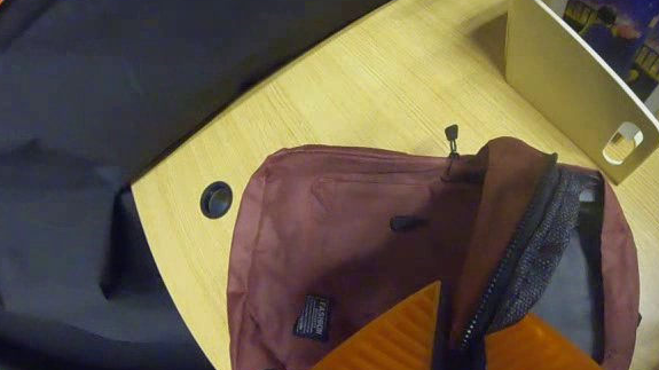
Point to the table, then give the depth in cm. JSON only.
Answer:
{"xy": [406, 70], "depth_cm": 46.8}

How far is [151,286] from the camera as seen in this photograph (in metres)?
0.553

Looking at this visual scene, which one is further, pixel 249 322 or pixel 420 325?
pixel 249 322

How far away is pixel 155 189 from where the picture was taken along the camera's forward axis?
21.28 inches

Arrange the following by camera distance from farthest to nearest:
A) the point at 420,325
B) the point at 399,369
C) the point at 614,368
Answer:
the point at 614,368 > the point at 420,325 > the point at 399,369

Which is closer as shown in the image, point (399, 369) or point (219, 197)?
point (399, 369)

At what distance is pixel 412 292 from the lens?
1.015ft

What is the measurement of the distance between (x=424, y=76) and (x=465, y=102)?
0.074m

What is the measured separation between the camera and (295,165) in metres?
0.344

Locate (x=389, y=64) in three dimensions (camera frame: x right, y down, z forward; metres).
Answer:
(0.077, -0.189, 0.481)

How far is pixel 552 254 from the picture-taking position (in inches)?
4.37

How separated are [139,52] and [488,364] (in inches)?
16.40

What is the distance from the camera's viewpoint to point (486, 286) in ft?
0.365

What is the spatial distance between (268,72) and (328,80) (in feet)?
0.296

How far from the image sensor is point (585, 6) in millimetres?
237

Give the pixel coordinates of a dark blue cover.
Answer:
[635,26]

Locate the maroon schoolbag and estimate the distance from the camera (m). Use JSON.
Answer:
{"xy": [337, 253], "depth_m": 0.332}

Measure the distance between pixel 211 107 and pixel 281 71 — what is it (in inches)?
4.82

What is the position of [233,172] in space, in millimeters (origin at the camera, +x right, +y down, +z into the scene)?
(-135, -17, 500)

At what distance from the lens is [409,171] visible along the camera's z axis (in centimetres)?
33.1

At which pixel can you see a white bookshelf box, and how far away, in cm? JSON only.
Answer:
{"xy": [561, 70], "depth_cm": 28.6}
